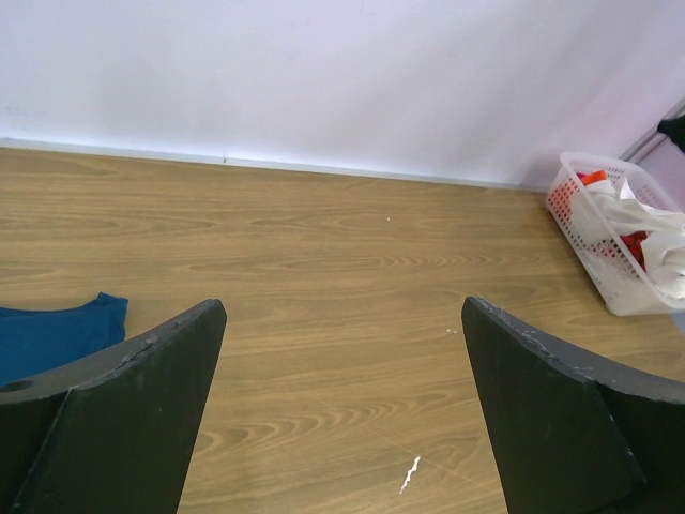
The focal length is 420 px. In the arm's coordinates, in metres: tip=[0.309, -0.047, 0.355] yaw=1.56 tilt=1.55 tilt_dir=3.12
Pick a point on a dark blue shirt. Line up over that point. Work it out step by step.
Dark blue shirt: pixel (54, 332)
Spot straight below the gripper: (241, 479)
Gap right in the image ≈ -0.204 m
Gap up in the image ≈ 0.119 m
Image right, in the arm's axes = (cos(yaw), sin(yaw)) = (cos(1.56), sin(1.56)) = (0.011, 1.000)
Image up, in the arm's axes = (-sin(yaw), cos(yaw)) = (-1.000, 0.011)
Move = gap right * image right + gap up * image up = -0.204 * (0.011, 1.000) + 0.119 * (-1.000, 0.011) = (-0.121, -0.203) m
Goal = tip + move = (0.309, -0.047) + (-0.121, -0.203) = (0.188, -0.250) m
Distance to move = sqrt((-0.121)^2 + (-0.203)^2) = 0.236 m
Lined up to begin with (within 0.02 m)? 0.236 >= 0.02, so no
